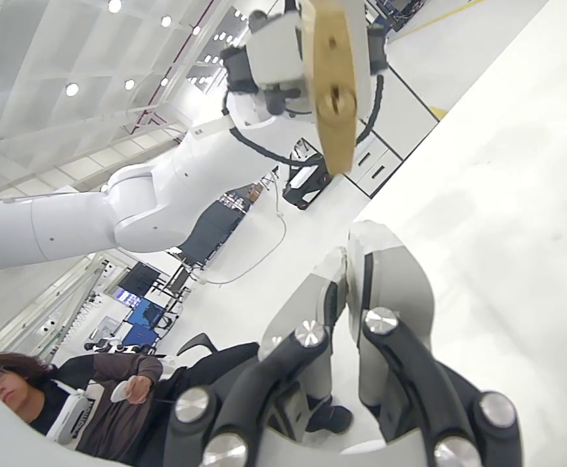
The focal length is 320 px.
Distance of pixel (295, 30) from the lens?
Around 13.3 cm
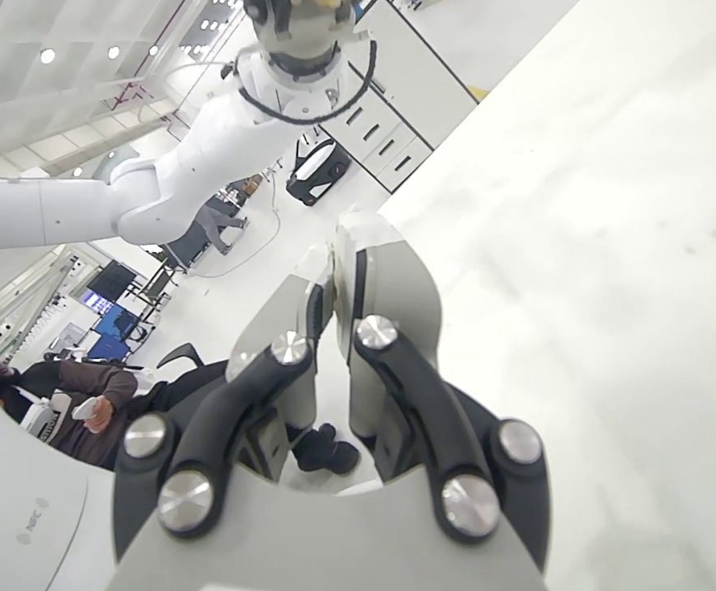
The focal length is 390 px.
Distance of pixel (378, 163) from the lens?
Around 252.5 cm
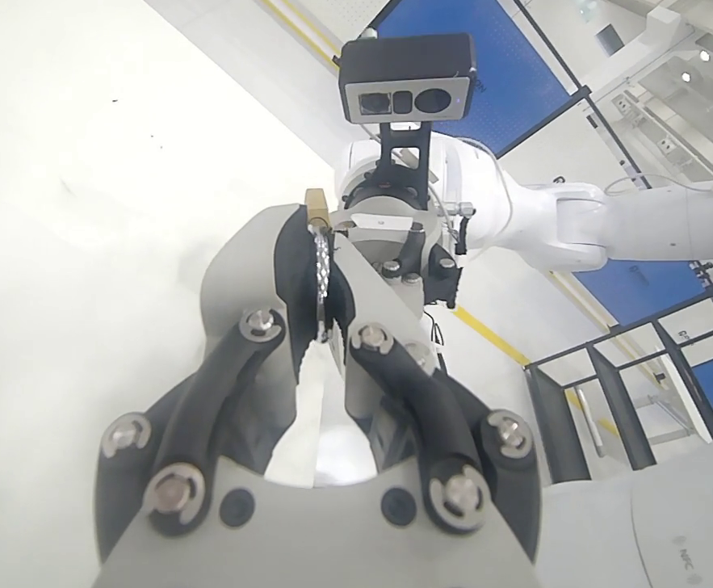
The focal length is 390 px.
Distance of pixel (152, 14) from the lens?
Around 46.4 cm
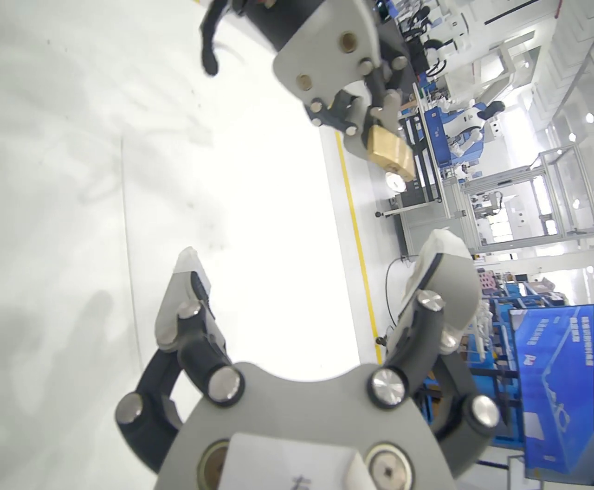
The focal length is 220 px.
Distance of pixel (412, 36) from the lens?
Around 372.3 cm
